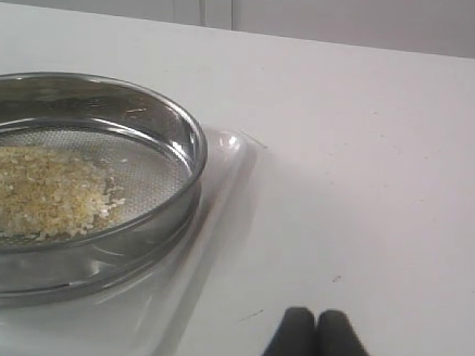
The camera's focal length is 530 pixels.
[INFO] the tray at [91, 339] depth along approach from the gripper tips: 0.151 m
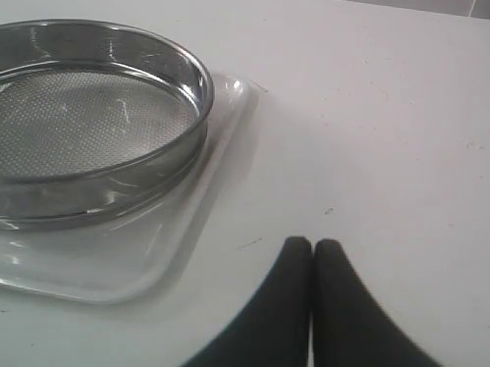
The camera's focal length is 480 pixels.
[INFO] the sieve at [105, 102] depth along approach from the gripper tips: 0.296 m
